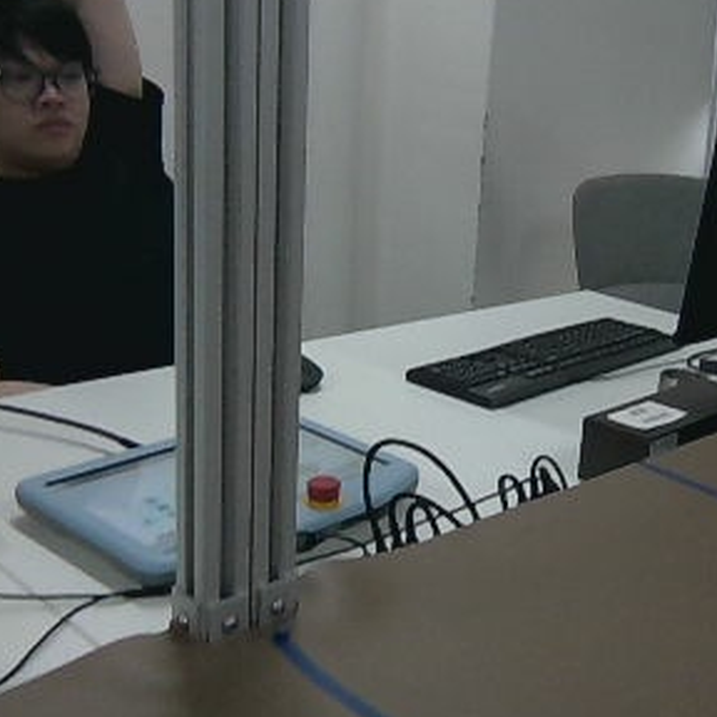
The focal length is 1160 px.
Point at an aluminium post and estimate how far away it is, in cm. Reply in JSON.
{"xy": [240, 190], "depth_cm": 57.0}
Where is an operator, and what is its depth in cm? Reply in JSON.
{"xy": [28, 240], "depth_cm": 150.5}
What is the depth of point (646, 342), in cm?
160.2
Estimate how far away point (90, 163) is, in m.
1.588
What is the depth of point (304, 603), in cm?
68.3
